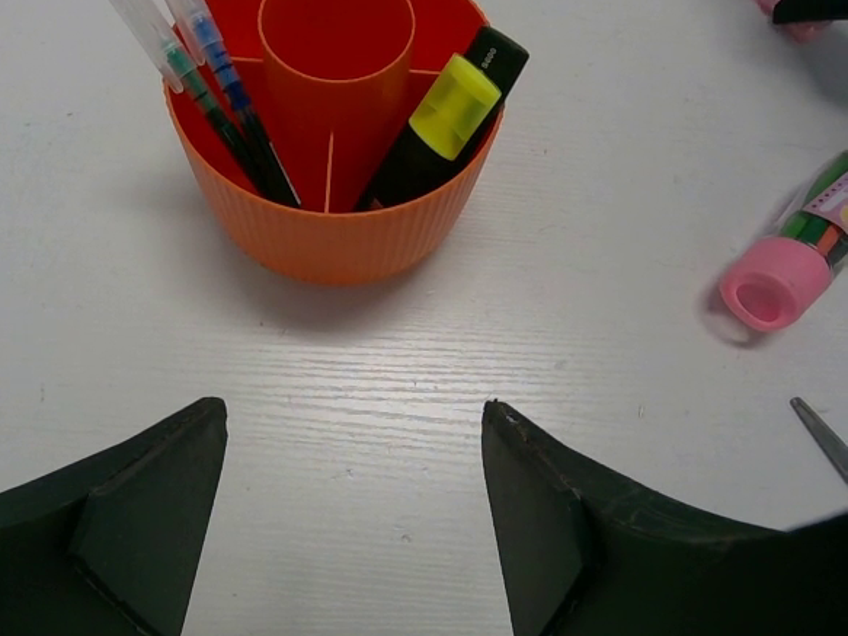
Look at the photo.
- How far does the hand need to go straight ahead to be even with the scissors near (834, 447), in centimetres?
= 7.1
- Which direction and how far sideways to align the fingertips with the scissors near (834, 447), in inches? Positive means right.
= +10.0
